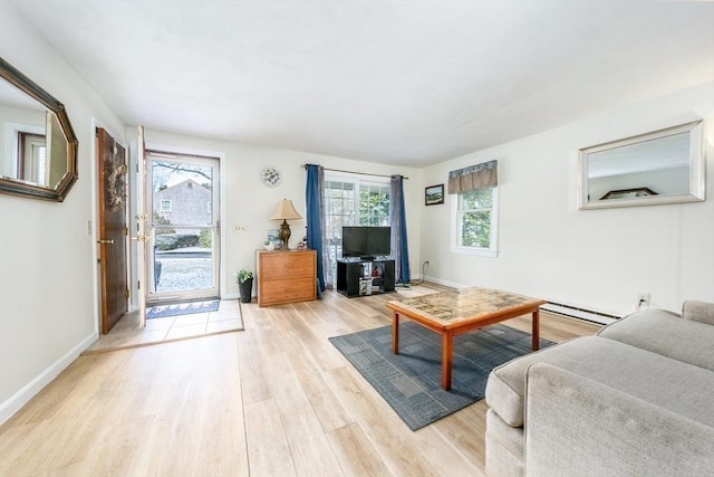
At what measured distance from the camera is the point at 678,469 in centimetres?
56

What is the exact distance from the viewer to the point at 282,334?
2.59 m

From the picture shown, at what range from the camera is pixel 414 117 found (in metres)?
2.92

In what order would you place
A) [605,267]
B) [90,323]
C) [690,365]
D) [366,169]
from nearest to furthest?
[690,365] < [90,323] < [605,267] < [366,169]

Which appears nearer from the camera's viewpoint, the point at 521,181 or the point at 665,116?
the point at 665,116

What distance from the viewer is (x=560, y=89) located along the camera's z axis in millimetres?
2324

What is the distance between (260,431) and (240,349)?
1058 mm

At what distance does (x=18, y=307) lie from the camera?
154cm

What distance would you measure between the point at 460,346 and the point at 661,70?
9.05ft

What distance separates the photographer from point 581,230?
298 centimetres

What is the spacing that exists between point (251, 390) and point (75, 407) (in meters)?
0.99

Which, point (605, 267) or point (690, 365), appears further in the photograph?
point (605, 267)

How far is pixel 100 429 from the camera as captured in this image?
1362 mm

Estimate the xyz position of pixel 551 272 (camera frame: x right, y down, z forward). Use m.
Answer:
(2.47, 0.42, 3.27)

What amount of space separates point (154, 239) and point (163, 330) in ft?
4.99

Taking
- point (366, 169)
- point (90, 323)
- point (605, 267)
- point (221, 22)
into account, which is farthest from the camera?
point (366, 169)

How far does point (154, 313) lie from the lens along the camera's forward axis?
10.2 ft

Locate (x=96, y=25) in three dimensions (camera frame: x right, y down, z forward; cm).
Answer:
(-164, -134, 162)

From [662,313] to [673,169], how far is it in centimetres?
168

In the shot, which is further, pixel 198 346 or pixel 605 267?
pixel 605 267

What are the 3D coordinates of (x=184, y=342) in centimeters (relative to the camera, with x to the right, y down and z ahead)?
(-160, 97, 240)

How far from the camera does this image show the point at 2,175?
1.41 metres

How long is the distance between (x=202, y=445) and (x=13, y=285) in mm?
1475
